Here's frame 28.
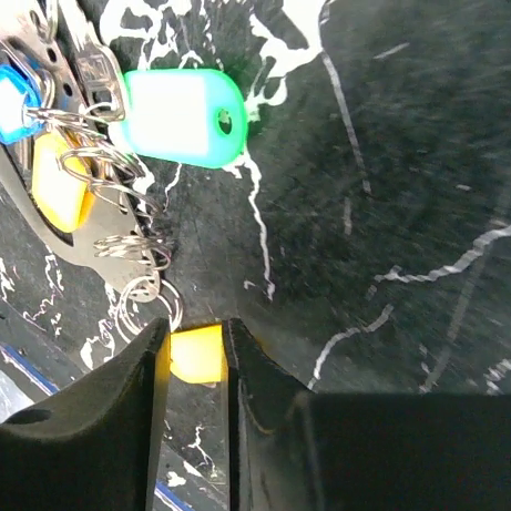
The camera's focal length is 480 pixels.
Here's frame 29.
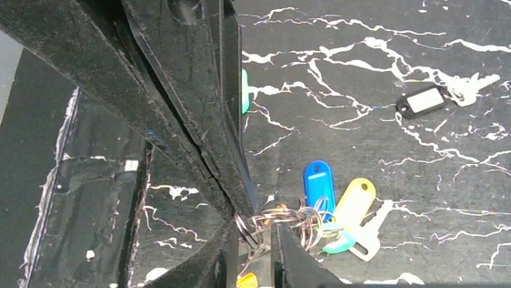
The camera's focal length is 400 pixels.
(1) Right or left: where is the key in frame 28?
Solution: left
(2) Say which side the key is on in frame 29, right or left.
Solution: right
